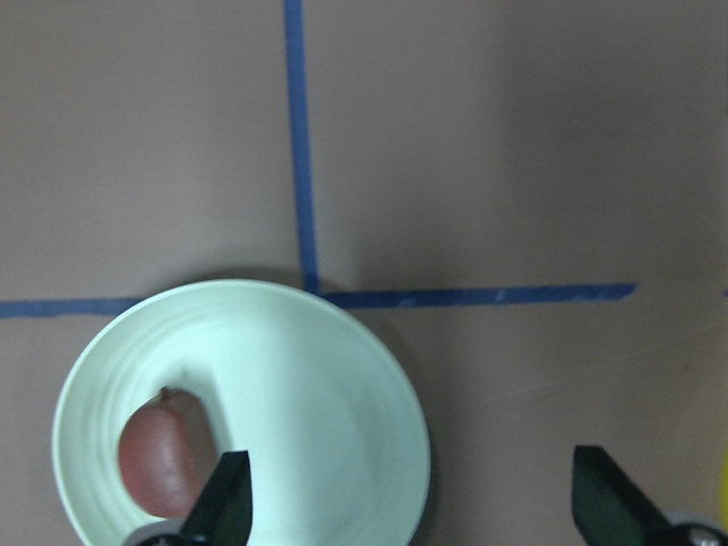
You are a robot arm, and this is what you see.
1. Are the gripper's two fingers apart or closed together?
The two fingers are spread apart.
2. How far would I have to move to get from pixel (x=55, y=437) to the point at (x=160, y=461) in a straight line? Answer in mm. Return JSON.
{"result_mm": 65}
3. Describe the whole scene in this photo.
A pale round plate sits on a greyish-brown surface marked with strips of blue tape. A dark red, rounded object with a small stem-like tip rests on the plate. Two dark gripper fingers reach in from the bottom, and a bit of something yellow shows at the right edge.
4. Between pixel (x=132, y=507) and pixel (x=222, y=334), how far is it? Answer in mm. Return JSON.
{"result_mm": 115}
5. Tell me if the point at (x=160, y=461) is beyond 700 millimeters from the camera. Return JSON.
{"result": false}
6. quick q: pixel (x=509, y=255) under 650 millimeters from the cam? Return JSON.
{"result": true}
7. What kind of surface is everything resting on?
A plain greyish-brown tabletop with blue tape lines
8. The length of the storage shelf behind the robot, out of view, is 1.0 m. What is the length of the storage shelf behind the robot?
1.0 m
